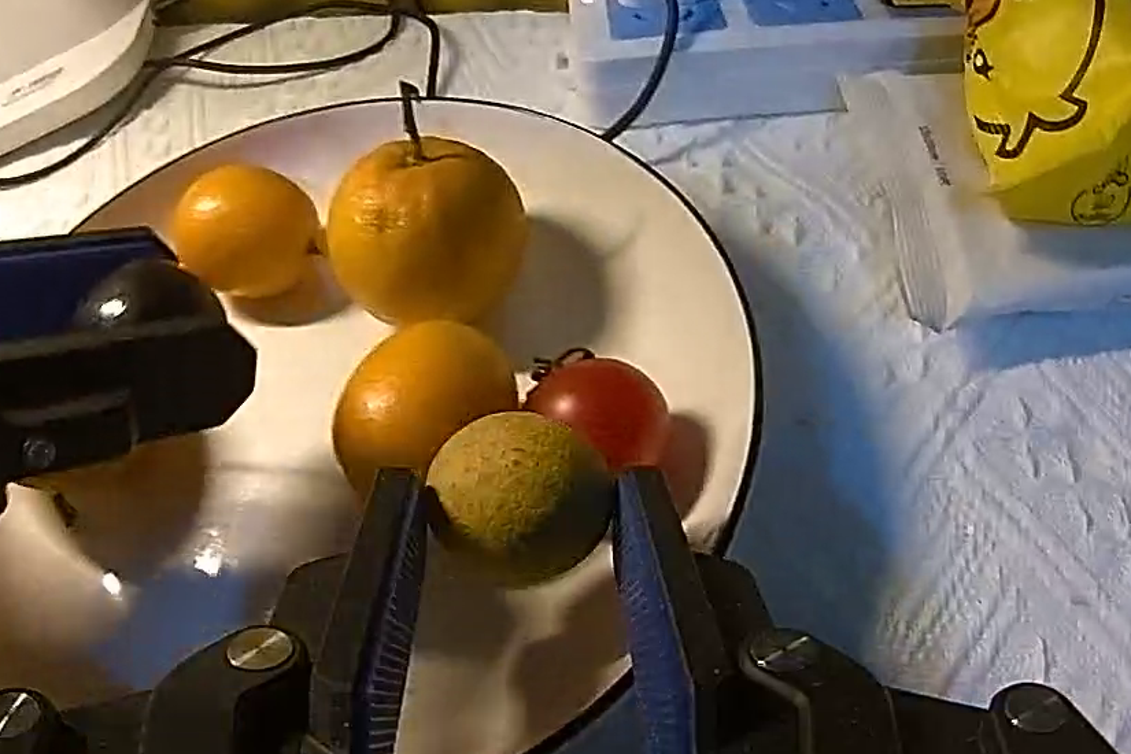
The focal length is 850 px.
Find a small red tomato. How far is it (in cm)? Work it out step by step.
Pixel: (599, 396)
Opposite edges: (550, 367), (664, 446)
Size in the image = sqrt((664 - 550)^2 + (446 - 367)^2) = 139 px
Real size ≈ 2.5 cm
Depth = focal length * real size / size in the image = 850 * 2.5 / 139 = 15.3 cm
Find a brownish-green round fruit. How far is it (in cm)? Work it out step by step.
Pixel: (524, 495)
Opposite edges: (443, 542), (594, 451)
Size in the image = sqrt((594 - 443)^2 + (542 - 451)^2) = 176 px
Real size ≈ 2.5 cm
Depth = focal length * real size / size in the image = 850 * 2.5 / 176 = 12.1 cm
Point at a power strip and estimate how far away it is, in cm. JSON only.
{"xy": [775, 37], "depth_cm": 22.6}
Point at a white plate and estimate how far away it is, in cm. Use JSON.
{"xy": [181, 550], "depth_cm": 15.9}
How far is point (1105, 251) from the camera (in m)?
0.157
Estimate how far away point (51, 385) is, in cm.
10.3
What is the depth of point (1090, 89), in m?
0.146
